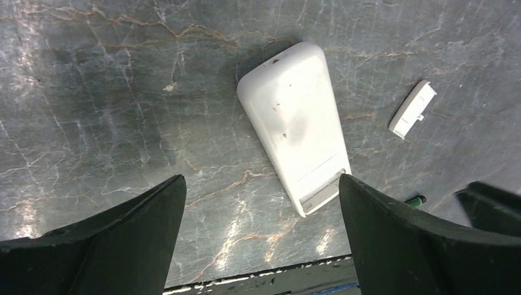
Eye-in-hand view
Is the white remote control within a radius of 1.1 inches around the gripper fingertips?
no
